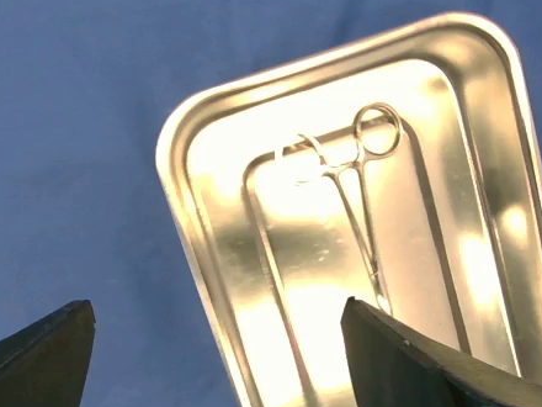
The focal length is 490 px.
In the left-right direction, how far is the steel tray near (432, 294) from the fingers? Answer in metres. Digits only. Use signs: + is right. 0.115
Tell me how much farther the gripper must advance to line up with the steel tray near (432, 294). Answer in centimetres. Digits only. 6.6
